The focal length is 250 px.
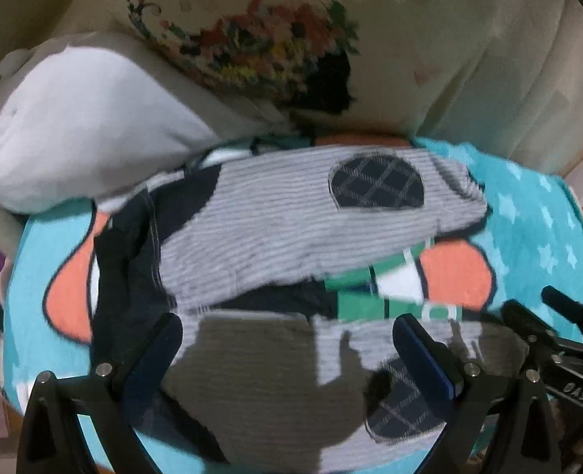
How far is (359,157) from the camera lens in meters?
0.255

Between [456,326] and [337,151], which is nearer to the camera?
[456,326]

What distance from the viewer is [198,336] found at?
185 mm

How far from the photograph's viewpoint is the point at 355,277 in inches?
8.17

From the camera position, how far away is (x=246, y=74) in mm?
181

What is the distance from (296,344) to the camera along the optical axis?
18.2 centimetres

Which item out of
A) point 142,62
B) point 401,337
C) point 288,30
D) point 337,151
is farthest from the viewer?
point 337,151

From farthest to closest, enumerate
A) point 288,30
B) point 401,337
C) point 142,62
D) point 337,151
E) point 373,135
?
1. point 373,135
2. point 337,151
3. point 142,62
4. point 288,30
5. point 401,337

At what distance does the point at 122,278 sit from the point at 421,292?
27.7 centimetres

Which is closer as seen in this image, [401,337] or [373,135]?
[401,337]

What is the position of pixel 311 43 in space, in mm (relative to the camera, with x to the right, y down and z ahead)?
(15, -142, 144)

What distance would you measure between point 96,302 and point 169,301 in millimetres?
92

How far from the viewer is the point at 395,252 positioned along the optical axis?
0.214 m

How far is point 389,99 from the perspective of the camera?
20.9 centimetres

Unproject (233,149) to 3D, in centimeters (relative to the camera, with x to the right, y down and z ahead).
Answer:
(-6.5, -9.9, 26.7)

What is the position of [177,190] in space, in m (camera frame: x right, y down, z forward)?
(-0.112, -0.046, 0.225)

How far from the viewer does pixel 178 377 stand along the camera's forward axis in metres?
0.167

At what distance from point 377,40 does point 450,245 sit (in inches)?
8.30

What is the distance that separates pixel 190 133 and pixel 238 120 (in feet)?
0.184

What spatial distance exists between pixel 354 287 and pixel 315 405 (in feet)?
0.341

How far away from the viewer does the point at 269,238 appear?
7.62 inches

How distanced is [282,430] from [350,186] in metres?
0.231

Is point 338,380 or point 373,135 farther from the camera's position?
point 373,135
